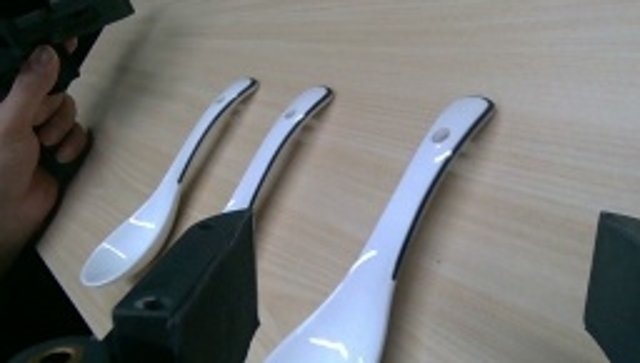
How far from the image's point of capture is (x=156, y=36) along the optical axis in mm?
451

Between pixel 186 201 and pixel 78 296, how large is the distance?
102mm

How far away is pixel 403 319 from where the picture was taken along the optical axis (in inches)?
6.59

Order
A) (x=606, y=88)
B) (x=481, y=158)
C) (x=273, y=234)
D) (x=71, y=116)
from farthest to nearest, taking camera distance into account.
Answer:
(x=71, y=116)
(x=273, y=234)
(x=481, y=158)
(x=606, y=88)

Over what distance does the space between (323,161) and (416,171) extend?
0.063 meters

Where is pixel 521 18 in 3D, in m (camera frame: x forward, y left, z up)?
(0.189, -0.071, 0.058)

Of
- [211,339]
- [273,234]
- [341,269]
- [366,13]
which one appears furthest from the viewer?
[366,13]

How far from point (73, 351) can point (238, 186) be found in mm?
175

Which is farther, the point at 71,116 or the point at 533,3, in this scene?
the point at 71,116

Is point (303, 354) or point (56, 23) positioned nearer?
point (303, 354)

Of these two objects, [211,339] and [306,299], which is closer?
[211,339]

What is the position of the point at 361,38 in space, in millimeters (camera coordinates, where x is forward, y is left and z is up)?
(252, -20, 65)

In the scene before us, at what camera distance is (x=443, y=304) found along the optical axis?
6.29 inches

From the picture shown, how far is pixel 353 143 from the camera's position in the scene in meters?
0.222

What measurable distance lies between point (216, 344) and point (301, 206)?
0.486ft

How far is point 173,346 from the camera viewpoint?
6.8cm

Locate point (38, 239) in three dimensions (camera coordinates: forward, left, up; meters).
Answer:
(0.429, 0.212, -0.044)

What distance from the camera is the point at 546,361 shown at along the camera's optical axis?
0.131 m

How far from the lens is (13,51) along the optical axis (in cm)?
35.0

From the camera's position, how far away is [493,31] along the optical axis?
196 millimetres

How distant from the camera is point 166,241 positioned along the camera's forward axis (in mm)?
289

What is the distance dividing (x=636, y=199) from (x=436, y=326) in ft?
0.216

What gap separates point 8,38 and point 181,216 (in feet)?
0.529
